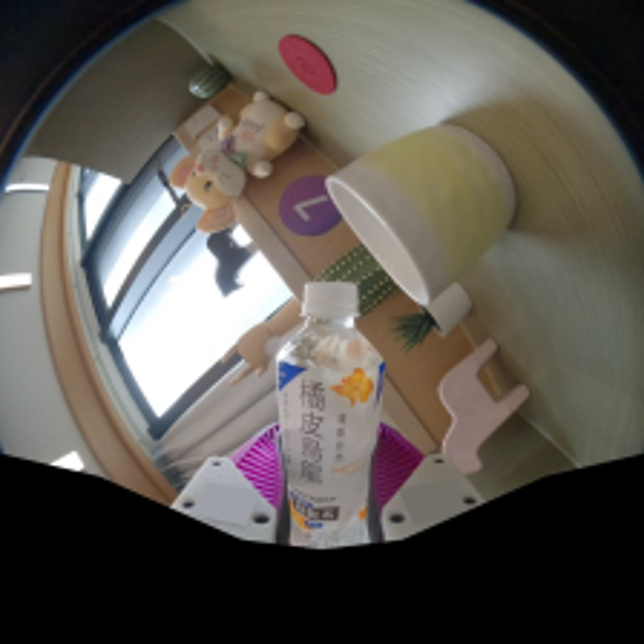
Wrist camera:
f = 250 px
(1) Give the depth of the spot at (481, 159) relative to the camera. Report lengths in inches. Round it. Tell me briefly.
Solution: Looking through the camera, the spot at (481, 159) is about 3 inches away.
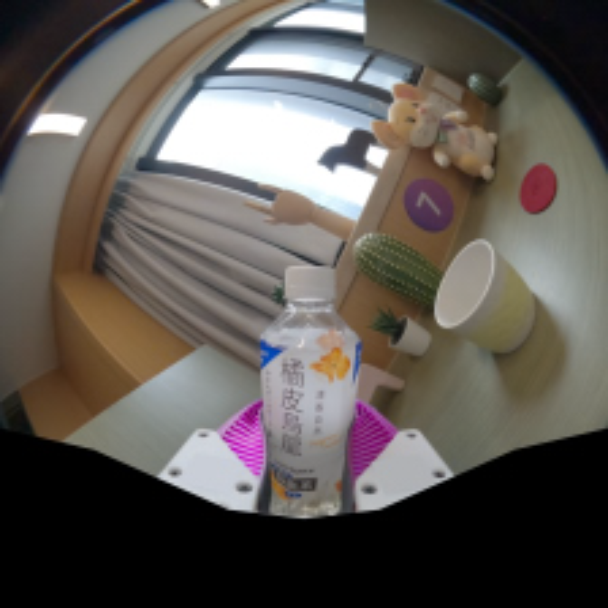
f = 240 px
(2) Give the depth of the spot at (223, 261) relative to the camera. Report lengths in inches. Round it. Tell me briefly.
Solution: Looking through the camera, the spot at (223, 261) is about 31 inches away.
